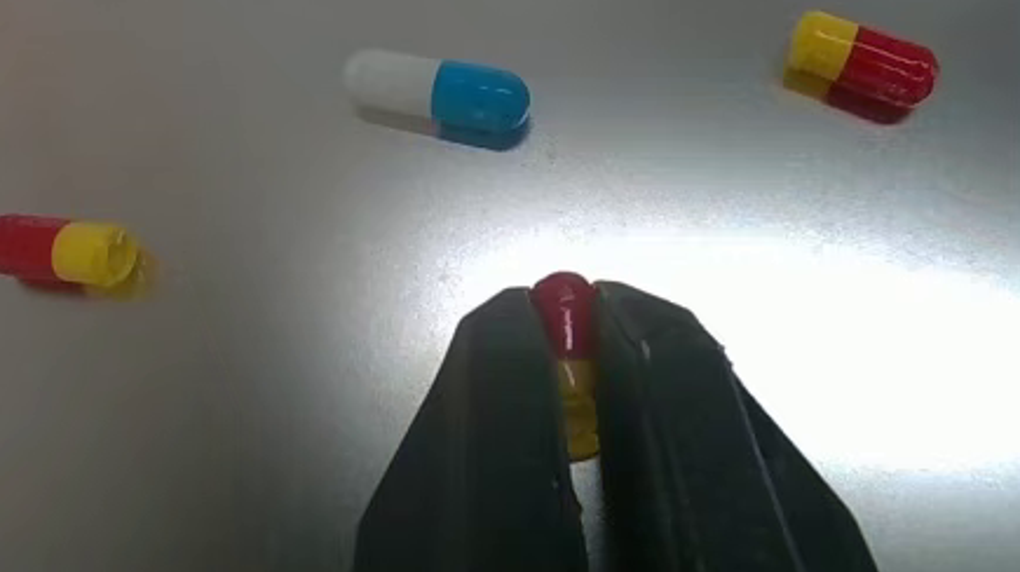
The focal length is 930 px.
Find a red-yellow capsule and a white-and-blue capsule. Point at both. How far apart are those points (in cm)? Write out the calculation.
Red-yellow capsule: at (561, 301), depth ≈ 10.0 cm
White-and-blue capsule: at (437, 92), depth ≈ 11.3 cm
Offset across the image ≈ 2.8 cm
Depth offset = 11.3 − 10.0 = 1.3 cm
Distance = √(offset across the image² + depth offset²) = √(2.8² + 1.3²) = 3.1 cm
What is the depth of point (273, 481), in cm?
10.5
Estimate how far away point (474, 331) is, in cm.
8.7
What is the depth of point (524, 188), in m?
0.116
